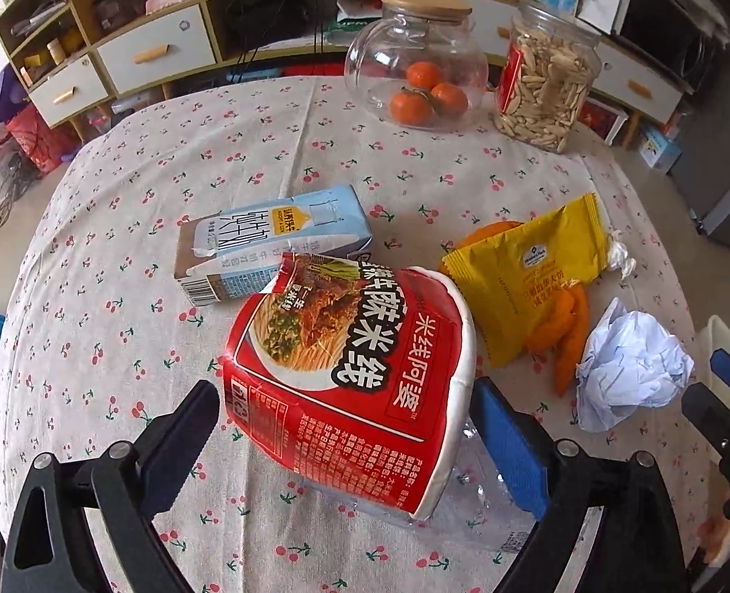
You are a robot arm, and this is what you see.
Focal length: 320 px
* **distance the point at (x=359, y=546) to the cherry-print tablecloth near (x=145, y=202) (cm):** 32
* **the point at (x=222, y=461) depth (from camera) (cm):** 15
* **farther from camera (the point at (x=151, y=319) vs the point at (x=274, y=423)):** point at (x=151, y=319)
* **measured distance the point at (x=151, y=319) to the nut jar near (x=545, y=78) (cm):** 38
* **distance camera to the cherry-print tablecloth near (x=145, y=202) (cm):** 23
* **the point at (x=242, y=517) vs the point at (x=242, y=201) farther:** point at (x=242, y=201)
